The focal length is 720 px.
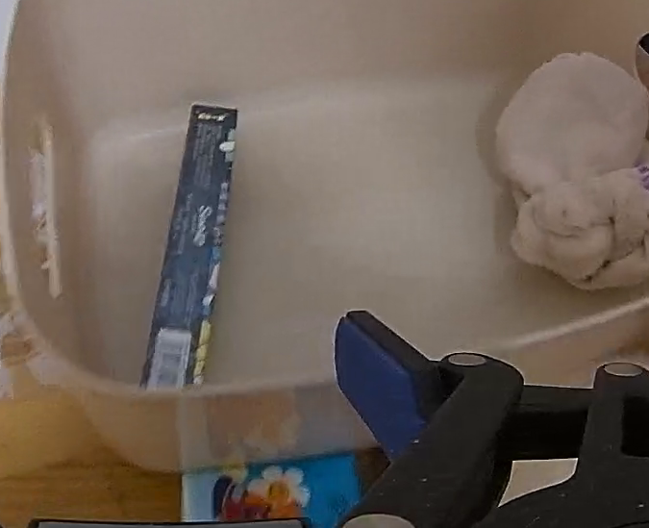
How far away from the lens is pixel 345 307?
0.323m

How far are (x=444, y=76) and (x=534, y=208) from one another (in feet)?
0.360

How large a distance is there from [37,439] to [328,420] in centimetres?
13.2

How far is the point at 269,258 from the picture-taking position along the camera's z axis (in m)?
0.330

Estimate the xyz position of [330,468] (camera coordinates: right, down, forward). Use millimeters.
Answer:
(4, 77, 263)

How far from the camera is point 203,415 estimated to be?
0.187 metres

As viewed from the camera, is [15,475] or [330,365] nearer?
[15,475]

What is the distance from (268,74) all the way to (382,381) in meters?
0.259

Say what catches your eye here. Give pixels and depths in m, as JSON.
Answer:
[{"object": "long dark box", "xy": [195, 254], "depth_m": 0.298}, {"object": "wooden desk", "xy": [27, 437], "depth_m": 0.272}, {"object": "balled-up beige cloth", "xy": [589, 187], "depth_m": 0.305}]

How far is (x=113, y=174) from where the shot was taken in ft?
1.108

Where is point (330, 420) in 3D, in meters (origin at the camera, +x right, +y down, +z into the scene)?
(0.003, 0.048, 0.217)

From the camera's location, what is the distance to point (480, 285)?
0.333 metres

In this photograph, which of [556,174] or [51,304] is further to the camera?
[556,174]

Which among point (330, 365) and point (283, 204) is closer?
point (330, 365)

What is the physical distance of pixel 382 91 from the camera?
0.378 m

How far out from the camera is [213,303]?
0.315m

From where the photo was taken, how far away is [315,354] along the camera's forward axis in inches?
12.18

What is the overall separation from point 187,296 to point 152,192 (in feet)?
0.246
